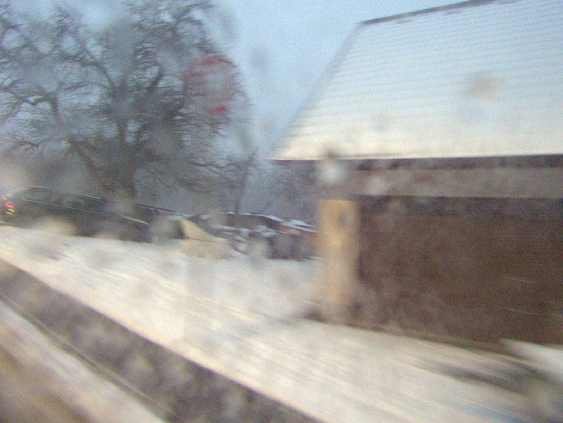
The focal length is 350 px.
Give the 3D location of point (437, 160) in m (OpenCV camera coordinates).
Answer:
(2.24, -0.70, 4.88)

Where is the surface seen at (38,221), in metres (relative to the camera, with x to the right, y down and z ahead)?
(-7.12, 0.30, 10.52)

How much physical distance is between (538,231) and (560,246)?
32 cm

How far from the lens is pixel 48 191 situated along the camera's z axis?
11.0 meters

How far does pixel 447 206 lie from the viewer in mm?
5420

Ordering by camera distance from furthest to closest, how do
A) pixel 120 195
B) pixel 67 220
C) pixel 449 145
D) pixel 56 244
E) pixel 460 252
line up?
1. pixel 120 195
2. pixel 67 220
3. pixel 56 244
4. pixel 460 252
5. pixel 449 145

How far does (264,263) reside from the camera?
11.0 meters

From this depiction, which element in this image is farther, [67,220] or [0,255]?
[67,220]

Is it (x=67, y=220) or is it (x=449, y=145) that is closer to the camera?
(x=449, y=145)

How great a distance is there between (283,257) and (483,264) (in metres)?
9.84

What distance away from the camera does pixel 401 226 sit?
571cm

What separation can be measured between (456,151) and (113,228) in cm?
1099

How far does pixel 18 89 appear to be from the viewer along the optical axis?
1256 cm

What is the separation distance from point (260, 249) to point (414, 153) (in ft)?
29.2

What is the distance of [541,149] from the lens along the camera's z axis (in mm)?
4074

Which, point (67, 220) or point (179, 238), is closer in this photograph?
point (67, 220)

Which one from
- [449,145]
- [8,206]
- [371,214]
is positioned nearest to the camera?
[449,145]

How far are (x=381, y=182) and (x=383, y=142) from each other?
0.73m

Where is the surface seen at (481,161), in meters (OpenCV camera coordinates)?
(2.82, -0.67, 4.79)

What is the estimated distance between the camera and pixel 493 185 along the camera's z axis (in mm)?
4938

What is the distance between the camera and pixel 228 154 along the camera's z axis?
368cm

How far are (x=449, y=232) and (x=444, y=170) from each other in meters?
0.95

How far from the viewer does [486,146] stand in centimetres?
440
